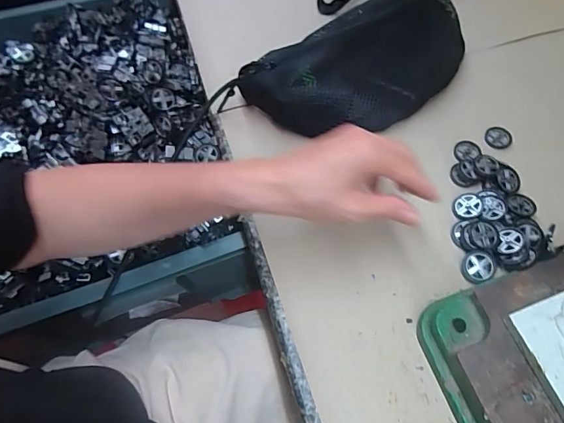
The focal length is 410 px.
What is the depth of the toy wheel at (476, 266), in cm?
35.6
